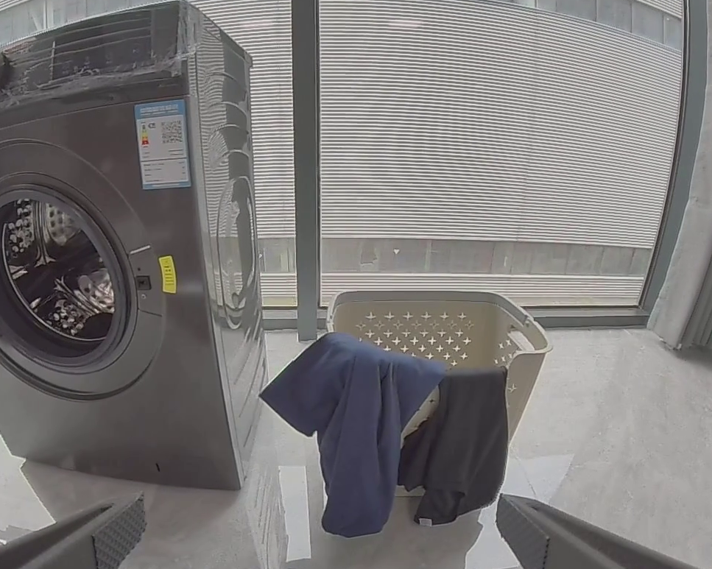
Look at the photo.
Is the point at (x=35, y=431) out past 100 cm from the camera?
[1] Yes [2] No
2

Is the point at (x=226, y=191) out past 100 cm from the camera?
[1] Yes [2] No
2

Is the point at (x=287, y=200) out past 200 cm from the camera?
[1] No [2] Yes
1

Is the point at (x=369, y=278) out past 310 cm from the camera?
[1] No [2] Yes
1

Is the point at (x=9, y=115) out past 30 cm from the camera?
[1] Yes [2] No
1

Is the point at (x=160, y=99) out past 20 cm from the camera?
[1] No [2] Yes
2

